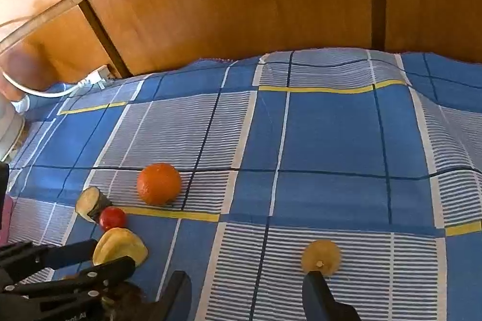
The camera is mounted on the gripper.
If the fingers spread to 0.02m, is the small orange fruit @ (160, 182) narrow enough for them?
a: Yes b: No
b
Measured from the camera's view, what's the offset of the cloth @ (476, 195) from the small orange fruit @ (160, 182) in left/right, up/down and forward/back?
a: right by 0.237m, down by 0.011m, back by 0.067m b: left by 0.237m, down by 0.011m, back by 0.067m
a
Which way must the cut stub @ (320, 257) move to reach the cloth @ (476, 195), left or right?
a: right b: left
a
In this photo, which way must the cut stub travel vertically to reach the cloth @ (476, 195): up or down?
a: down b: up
b
